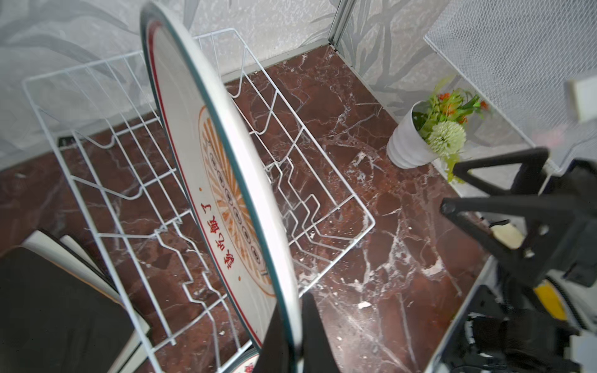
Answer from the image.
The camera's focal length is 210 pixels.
Q: Which would the camera see as farther away: pixel (463, 178) or pixel (376, 257)? Use a full sentence.
A: Of pixel (463, 178) and pixel (376, 257), the camera is farther from pixel (376, 257).
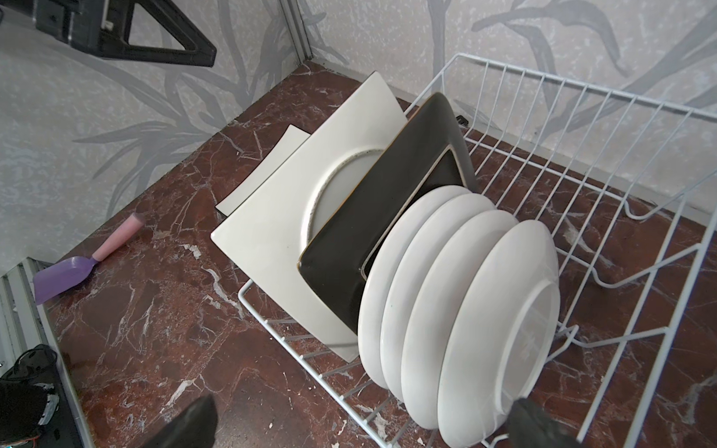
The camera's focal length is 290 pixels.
Q: Which would the camera see as farther away: the black square plate @ (385, 213) or the purple scoop @ (67, 277)? Use a full sentence.
A: Of the black square plate @ (385, 213) and the purple scoop @ (67, 277), the camera is farther from the purple scoop.
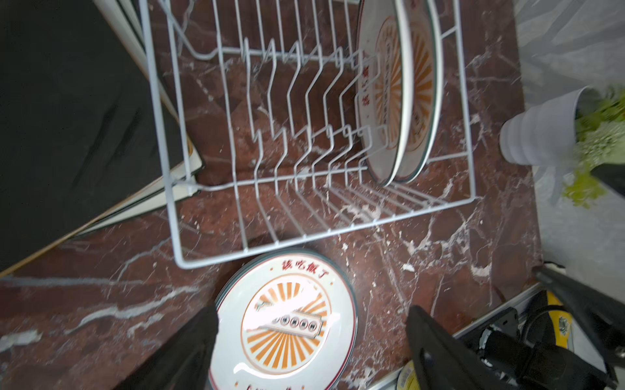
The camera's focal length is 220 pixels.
Q: Which would the camera see as farther away: the round sunburst plate @ (284, 321) or pixel (478, 298)? Use a full sentence.
A: Of the round sunburst plate @ (284, 321) and pixel (478, 298), the camera is farther from pixel (478, 298).
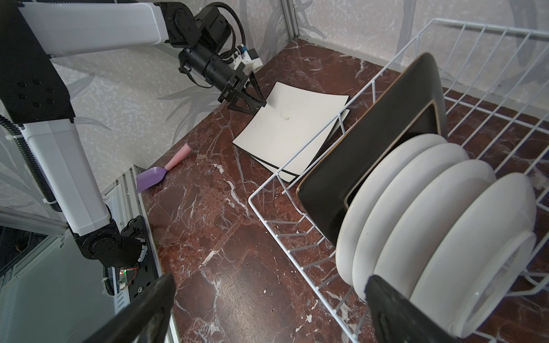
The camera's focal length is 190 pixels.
Q: Which would the camera see as farther away: pixel (327, 37) or the black square plate @ (371, 154)? Use a full sentence.
A: Of pixel (327, 37) and the black square plate @ (371, 154), the camera is farther from pixel (327, 37).
